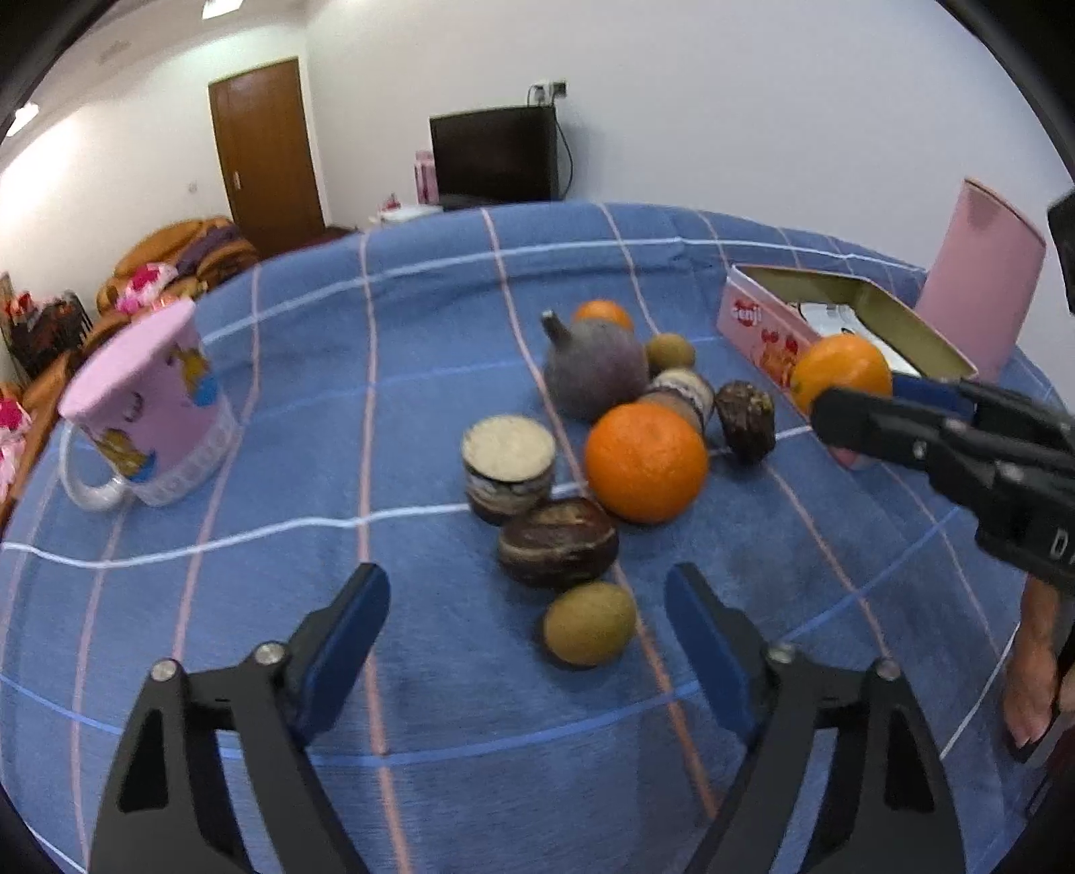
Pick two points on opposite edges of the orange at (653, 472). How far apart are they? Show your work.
True span ≈ 4.5 cm
Opposite edges: (600, 419), (687, 506)
Apparent span = √((687 - 600)² + (506 - 419)²) = 123 px
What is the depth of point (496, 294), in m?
0.255
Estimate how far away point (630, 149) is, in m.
1.098
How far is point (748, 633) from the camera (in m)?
0.073
